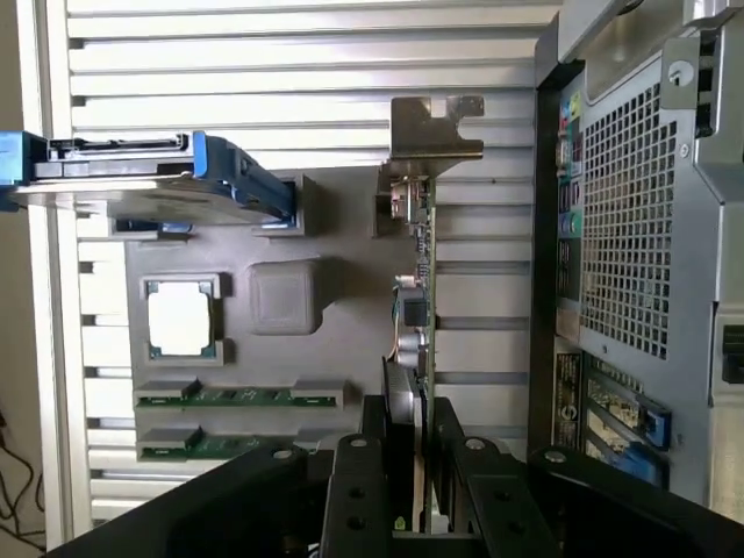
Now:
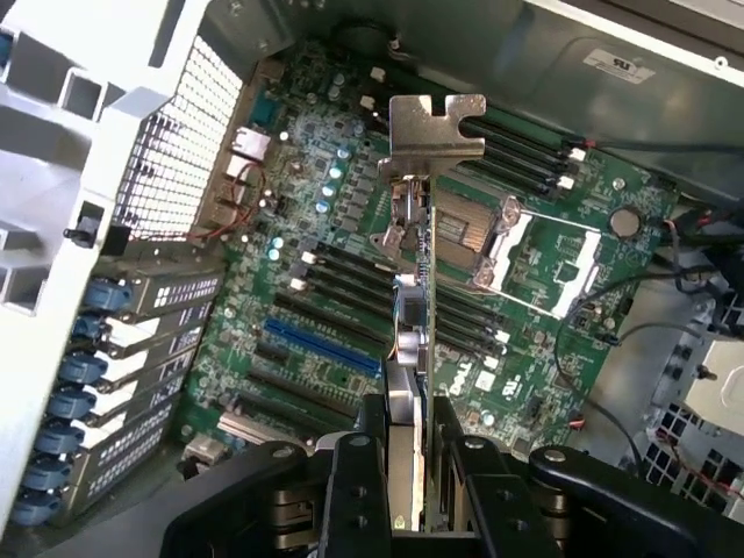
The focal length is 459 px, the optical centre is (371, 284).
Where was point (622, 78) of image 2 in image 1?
out of view
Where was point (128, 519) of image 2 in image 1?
on the gripper
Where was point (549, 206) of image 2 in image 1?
out of view
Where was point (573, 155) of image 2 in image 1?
out of view
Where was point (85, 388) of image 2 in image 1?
hidden
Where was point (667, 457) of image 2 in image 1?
out of view
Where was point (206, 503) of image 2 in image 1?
on the gripper
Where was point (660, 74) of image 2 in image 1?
out of view
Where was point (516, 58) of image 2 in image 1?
out of view
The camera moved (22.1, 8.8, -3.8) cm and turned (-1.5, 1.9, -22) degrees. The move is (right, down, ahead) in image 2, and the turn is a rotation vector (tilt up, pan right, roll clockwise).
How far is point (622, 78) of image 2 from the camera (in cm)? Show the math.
Match in image 1: out of view, so can't triangulate
Depth ≈ 22.5 cm
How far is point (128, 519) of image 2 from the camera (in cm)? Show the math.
Match in image 1: it moves with the camera, so can't triangulate
Depth ≈ 7.7 cm
